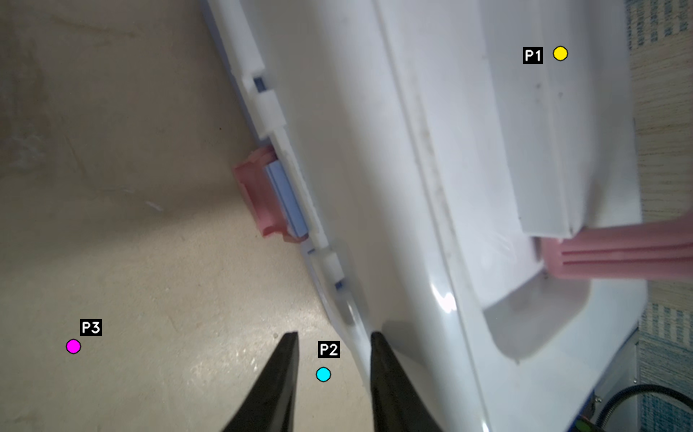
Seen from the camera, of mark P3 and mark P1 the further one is mark P3.
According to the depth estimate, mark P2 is 19.5 centimeters from the camera.
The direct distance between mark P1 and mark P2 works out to 22.1 centimeters.
